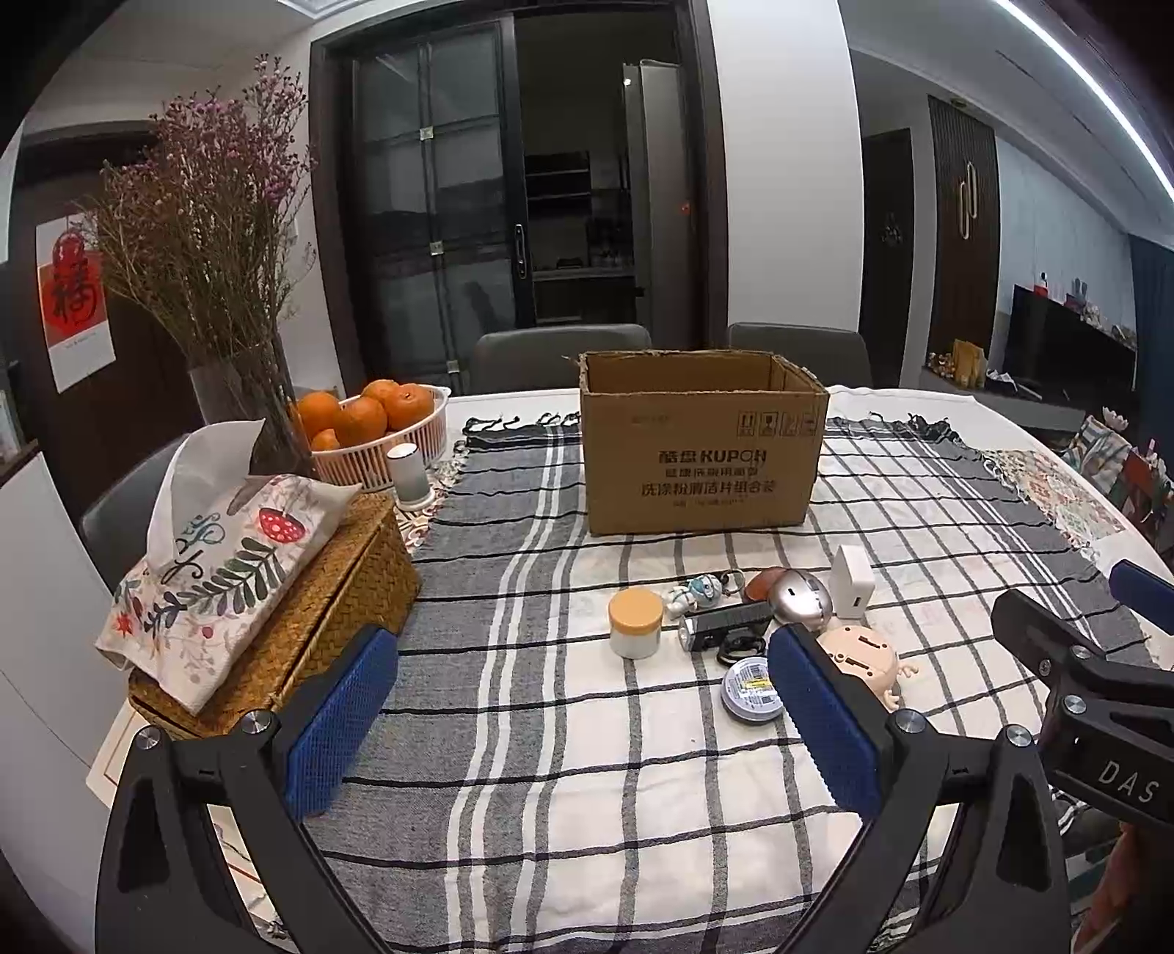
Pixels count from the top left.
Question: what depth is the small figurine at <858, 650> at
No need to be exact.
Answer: 262 mm

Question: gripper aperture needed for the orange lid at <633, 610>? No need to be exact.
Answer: 39 mm

